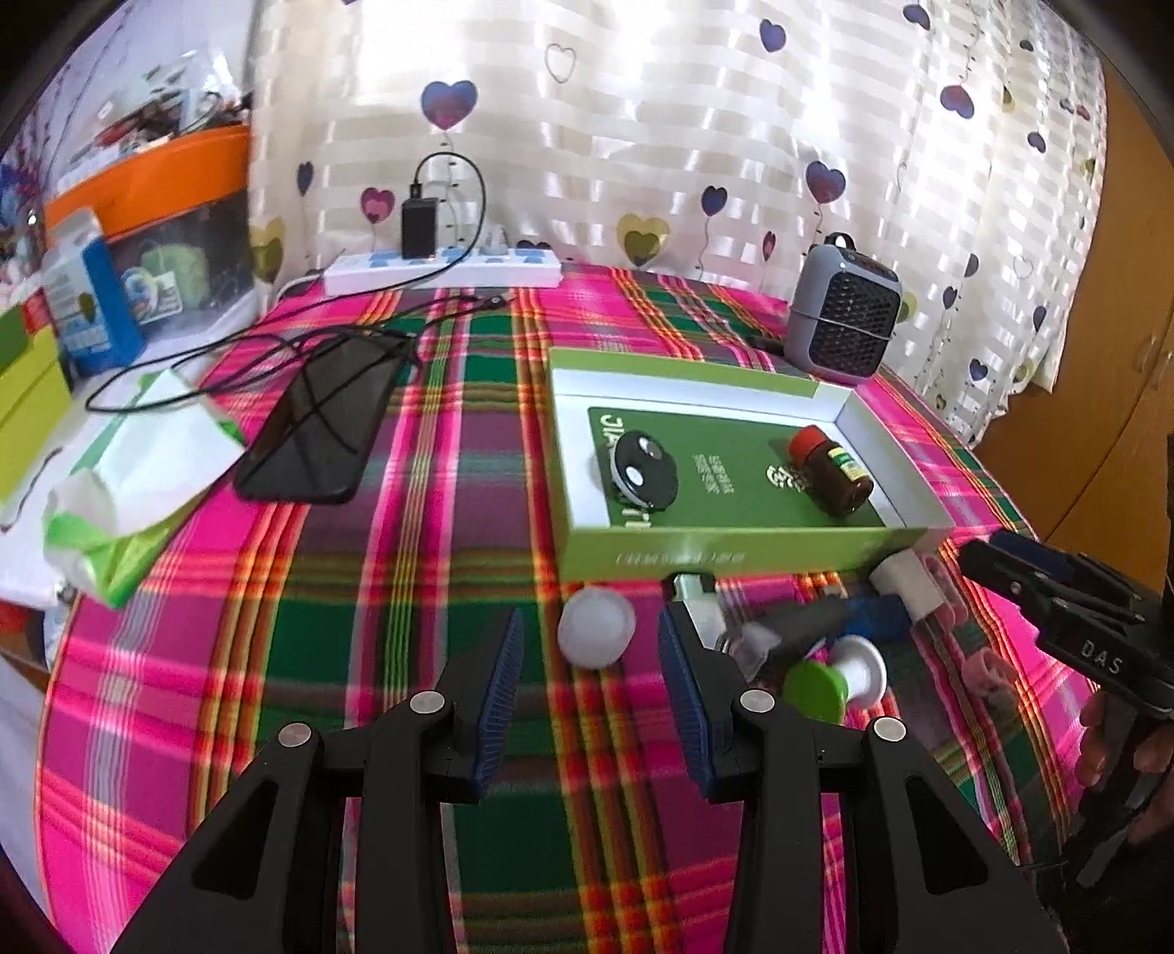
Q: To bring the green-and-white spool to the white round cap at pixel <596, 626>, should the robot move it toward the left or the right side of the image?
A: Left
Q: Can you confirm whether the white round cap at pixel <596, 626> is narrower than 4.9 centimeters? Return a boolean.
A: True
